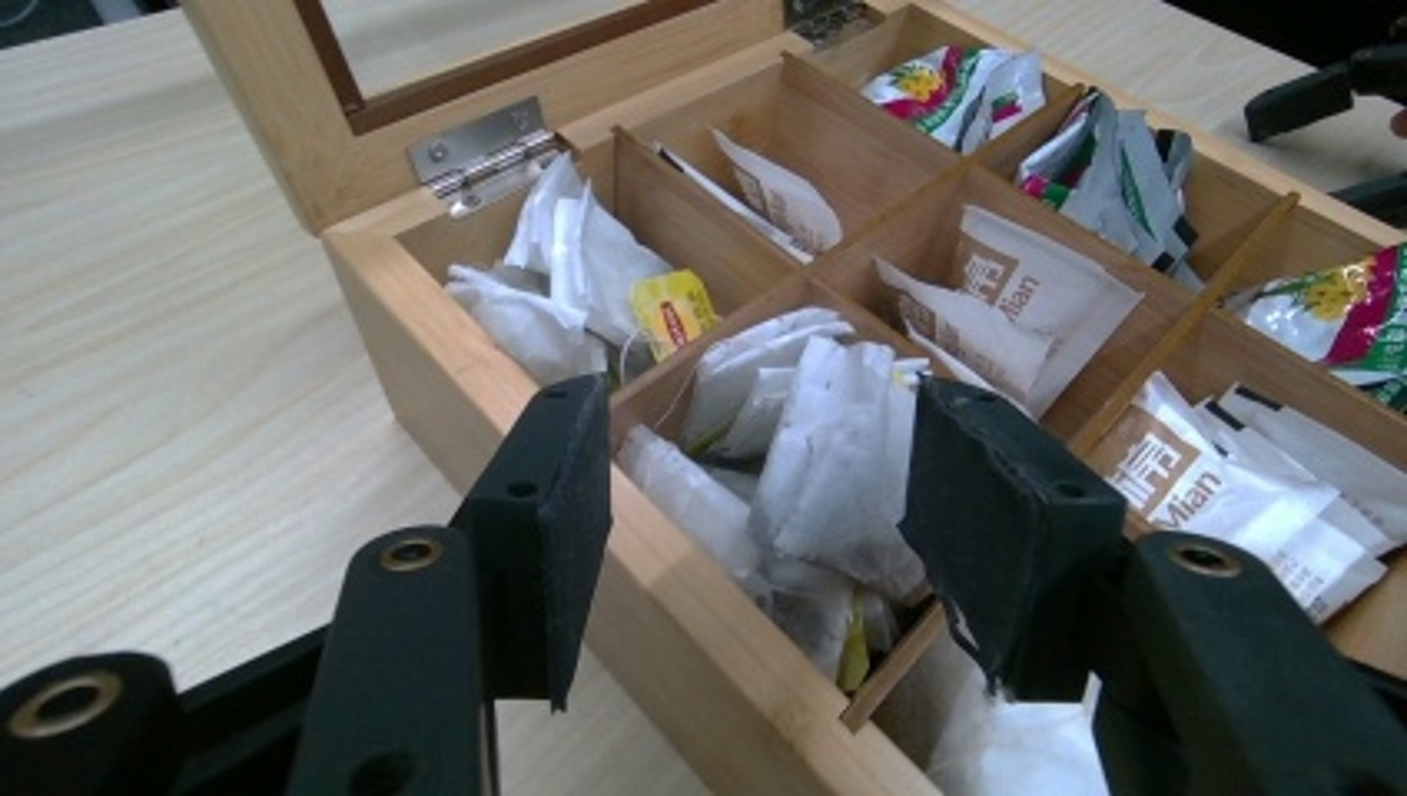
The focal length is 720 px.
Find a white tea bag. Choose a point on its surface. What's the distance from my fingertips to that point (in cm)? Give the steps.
Where the fingertips would meet: at (765, 446), depth ≈ 11.4 cm
White tea bag: at (535, 326), depth ≈ 15.4 cm
Forward = object depth - fingertip depth = 15.4 - 11.4 = 4.0 cm
Right of the fingertips ≈ -4.5 cm
Down from the fingertips ≈ -2.3 cm
Distance = sqrt(forward^2 + right^2 + down^2) = sqrt(4.0^2 + (-4.5)^2 + (-2.3)^2) = 6.4 cm
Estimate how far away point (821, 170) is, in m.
0.238
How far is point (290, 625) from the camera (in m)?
0.184
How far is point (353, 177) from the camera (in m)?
0.167
